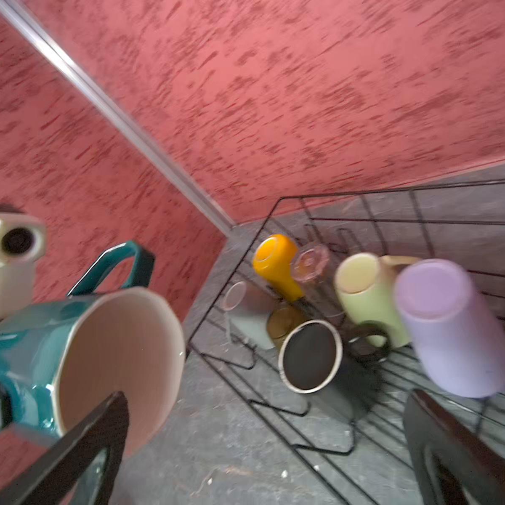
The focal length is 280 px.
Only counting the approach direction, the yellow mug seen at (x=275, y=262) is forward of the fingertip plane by 14 in.
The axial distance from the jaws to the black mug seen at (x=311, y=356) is 7 in.
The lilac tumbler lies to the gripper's right.
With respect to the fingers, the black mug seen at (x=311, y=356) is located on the right.
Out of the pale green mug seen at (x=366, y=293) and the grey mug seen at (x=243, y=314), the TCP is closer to the pale green mug.
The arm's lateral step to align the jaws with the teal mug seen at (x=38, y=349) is 4 in left.
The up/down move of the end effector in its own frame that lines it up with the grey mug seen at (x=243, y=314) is 8 in down.
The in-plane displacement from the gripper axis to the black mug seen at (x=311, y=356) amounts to 2 in right and 6 in down.
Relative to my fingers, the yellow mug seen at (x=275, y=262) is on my right.
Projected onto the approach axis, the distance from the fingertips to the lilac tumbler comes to 5 in.
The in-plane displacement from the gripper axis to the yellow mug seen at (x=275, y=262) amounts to 1 in right and 6 in down.
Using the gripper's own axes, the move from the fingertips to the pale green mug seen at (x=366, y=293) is 5 in right, 4 in down and 8 in forward.
